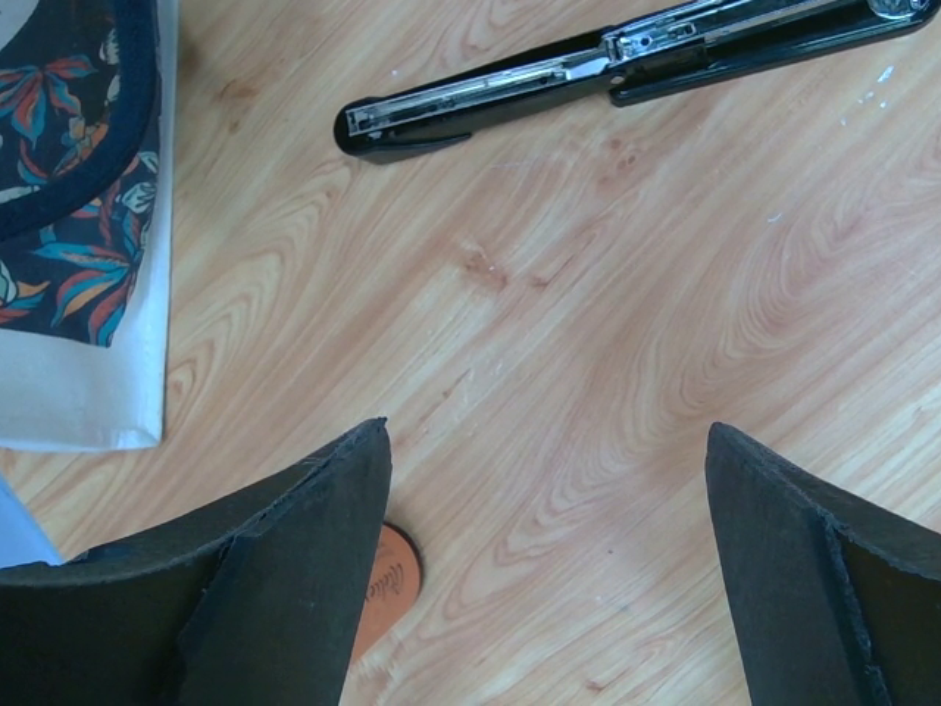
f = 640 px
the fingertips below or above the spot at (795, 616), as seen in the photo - above
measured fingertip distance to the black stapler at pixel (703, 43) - 21.5 cm
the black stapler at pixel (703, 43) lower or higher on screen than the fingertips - higher
